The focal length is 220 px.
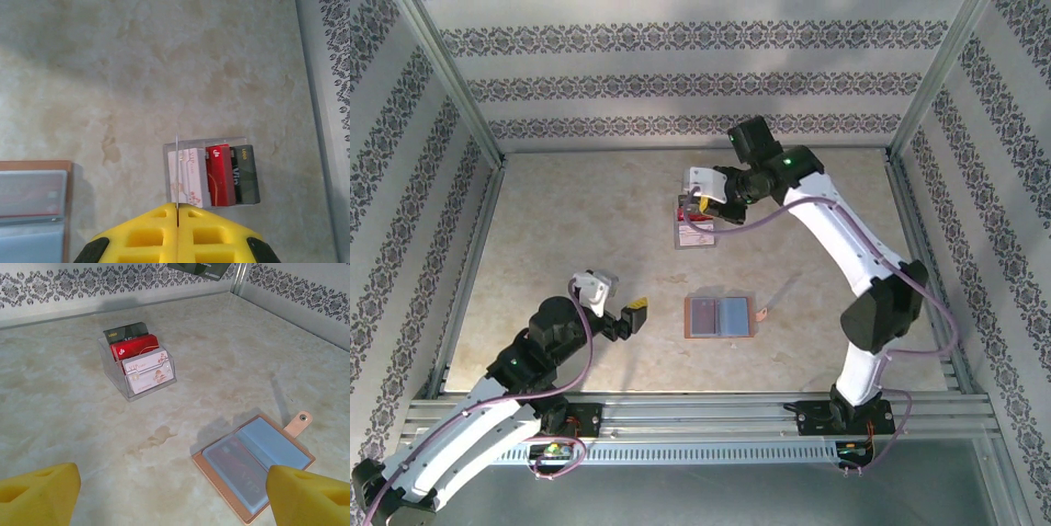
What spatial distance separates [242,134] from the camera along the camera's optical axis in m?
0.41

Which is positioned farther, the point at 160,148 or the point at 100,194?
the point at 160,148

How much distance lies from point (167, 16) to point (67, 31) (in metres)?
0.18

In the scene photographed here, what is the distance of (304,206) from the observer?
419 mm

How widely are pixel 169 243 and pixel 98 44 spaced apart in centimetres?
37.0

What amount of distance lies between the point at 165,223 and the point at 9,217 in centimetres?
29.6

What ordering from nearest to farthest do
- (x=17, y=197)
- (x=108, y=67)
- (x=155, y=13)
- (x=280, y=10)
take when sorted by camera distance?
(x=17, y=197) < (x=108, y=67) < (x=155, y=13) < (x=280, y=10)

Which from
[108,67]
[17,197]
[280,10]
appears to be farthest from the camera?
[280,10]

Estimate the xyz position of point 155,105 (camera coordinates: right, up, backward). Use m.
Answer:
(-0.033, 0.049, -0.368)

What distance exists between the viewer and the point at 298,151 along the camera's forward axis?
1.443 feet

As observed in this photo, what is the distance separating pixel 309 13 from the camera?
51.5 cm

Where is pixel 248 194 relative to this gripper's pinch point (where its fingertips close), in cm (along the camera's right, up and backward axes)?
(10.6, -5.3, -21.8)

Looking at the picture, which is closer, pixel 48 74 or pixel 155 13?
pixel 48 74

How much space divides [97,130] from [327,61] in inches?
19.84

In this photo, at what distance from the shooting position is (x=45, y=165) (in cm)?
29.9

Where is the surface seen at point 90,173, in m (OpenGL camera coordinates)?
(-0.125, -0.059, -0.317)

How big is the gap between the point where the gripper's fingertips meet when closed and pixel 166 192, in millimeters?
258

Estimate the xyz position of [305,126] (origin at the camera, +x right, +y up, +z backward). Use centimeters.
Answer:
(28.1, 1.5, -45.8)

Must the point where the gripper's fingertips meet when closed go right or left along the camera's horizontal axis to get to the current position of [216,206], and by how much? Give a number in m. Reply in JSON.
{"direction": "right", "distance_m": 0.059}

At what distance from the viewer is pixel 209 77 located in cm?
41.0

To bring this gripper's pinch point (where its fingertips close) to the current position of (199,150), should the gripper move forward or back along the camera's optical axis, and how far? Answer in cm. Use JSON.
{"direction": "forward", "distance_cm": 22.5}

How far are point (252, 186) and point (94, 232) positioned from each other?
0.24 metres

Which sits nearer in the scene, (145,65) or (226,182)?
(226,182)

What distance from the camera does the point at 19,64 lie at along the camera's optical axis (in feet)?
1.04

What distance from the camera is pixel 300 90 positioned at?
474 mm

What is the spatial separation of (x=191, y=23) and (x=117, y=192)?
0.34 meters

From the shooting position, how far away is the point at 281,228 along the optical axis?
39.4cm
